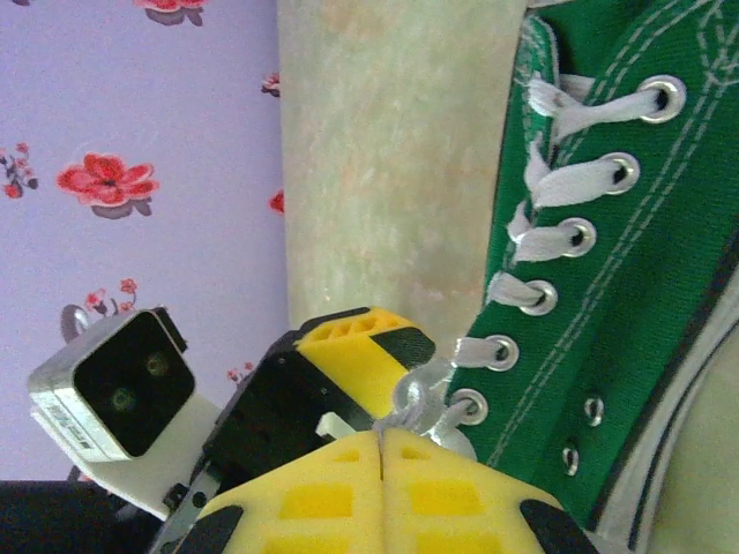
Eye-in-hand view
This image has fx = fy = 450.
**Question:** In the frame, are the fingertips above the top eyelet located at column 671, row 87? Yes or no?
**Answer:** No.

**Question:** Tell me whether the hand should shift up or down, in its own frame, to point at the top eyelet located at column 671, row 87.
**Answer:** It's up.

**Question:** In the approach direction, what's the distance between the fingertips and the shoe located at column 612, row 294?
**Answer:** Roughly 2.7 cm ahead of the tips.

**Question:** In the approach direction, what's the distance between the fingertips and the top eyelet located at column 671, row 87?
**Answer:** Roughly 2.8 cm ahead of the tips.

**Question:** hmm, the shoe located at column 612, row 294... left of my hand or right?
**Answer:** The answer is right.

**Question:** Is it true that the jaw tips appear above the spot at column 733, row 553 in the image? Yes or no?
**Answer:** Yes.

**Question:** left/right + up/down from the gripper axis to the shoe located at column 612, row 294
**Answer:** Go 5.6 cm to the right and 2.3 cm up.

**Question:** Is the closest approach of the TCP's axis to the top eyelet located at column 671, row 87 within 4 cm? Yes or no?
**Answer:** No

